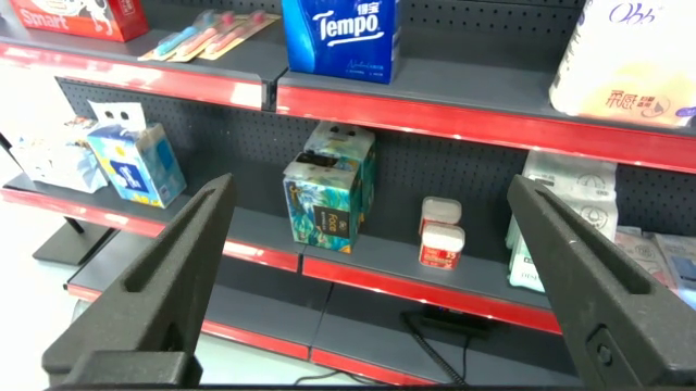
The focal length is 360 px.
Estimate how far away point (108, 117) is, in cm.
76.6
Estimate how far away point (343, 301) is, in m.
1.050
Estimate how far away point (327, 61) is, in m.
0.504
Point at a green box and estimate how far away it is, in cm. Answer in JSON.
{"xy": [322, 194], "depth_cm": 66.2}
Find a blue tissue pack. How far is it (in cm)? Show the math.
Position in the image: (342, 32)
Edge pixels: (286, 41), (398, 41)
Size in pixels = 398 − 286 = 112 px
Actual size ≈ 15.7 cm
Distance = focal length × actual size / size in pixels = 360 × 15.7 / 112 = 50.5 cm
